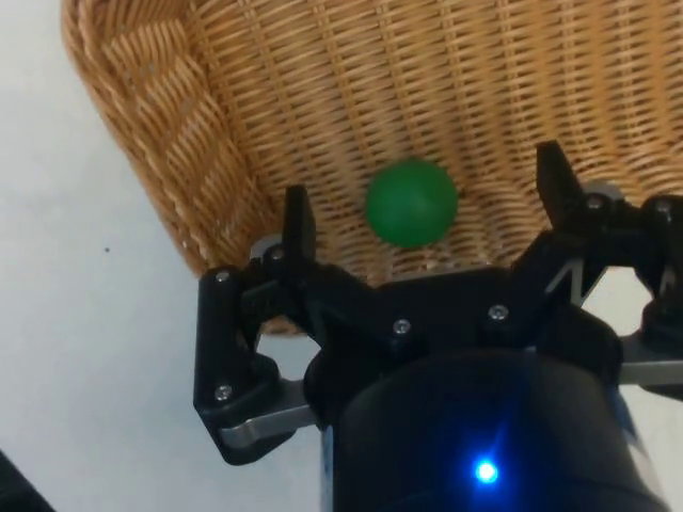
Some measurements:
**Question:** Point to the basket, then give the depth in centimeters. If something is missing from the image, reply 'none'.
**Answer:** (203, 128), 30.2 cm

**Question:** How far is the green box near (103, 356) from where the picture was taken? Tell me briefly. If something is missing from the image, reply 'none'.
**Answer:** none

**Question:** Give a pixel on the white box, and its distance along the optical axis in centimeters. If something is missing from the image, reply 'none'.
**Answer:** none

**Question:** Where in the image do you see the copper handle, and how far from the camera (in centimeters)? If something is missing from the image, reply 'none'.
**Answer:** none

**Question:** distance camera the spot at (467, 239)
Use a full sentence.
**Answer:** From the look of it, the spot at (467, 239) is 31.6 cm from the camera.

